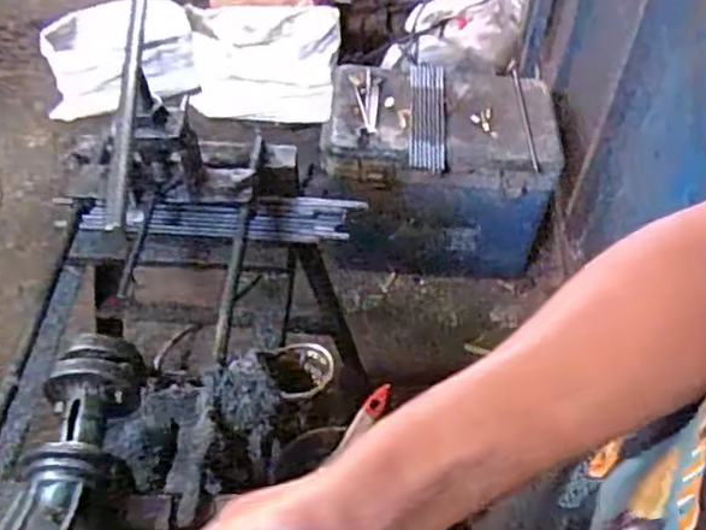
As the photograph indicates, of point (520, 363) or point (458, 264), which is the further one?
point (458, 264)

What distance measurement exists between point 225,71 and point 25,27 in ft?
3.05

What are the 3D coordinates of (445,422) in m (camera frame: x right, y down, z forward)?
(0.044, 0.074, 0.350)

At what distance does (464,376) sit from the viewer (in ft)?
1.20

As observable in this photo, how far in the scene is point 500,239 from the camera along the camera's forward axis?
1.71 m

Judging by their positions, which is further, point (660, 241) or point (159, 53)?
point (159, 53)

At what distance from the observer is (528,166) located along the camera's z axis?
5.065ft

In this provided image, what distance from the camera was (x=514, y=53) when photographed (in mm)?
2192

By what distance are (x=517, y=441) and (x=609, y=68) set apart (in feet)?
6.36

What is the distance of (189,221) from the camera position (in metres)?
0.98

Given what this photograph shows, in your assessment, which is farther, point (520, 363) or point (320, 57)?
point (320, 57)

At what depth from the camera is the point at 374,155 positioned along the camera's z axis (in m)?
1.52

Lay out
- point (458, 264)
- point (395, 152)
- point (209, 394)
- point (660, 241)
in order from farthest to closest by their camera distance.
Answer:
point (458, 264) → point (395, 152) → point (209, 394) → point (660, 241)

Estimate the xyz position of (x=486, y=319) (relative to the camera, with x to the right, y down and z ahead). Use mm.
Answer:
(332, 136, 1848)

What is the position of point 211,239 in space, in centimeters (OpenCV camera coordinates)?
(-18.5, -3.4, 98.9)

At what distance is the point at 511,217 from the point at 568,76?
635mm

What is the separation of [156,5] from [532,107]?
1078 millimetres

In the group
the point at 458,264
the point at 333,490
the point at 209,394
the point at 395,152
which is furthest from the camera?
the point at 458,264

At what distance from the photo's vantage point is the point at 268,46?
1953 mm

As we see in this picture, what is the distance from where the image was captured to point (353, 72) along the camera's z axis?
5.545ft

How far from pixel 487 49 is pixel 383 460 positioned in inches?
78.36

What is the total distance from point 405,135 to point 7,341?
98.1 centimetres

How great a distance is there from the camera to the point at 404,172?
1.53 metres
